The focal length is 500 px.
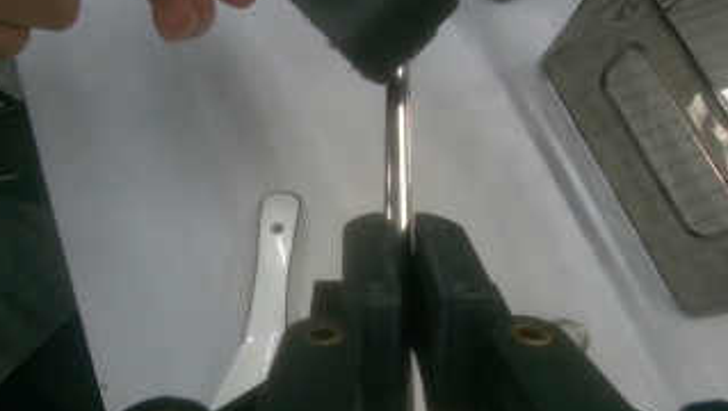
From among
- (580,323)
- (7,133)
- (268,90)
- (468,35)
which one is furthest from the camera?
(7,133)

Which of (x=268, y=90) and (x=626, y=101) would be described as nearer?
(x=626, y=101)

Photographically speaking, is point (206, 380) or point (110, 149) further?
point (110, 149)

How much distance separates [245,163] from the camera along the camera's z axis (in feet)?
0.763

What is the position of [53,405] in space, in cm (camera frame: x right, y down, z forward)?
(-15.3, 9.9, 23.8)

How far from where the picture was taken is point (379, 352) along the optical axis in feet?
0.236

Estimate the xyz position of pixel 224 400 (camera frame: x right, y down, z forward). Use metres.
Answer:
(-0.055, 0.078, 0.194)

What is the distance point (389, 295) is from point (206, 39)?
0.220 m

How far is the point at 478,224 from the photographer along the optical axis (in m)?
0.235

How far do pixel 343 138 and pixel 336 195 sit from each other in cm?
2.9

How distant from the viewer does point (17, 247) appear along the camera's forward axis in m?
0.271

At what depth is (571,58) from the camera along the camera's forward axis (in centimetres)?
24.1

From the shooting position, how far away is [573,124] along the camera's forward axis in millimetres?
256

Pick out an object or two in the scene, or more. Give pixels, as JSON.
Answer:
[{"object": "thin metal chopstick", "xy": [398, 140]}]

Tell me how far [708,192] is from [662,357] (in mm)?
80

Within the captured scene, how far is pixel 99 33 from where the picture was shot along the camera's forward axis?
24.6cm

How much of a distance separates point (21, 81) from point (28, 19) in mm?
105

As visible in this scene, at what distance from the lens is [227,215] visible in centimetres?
22.4
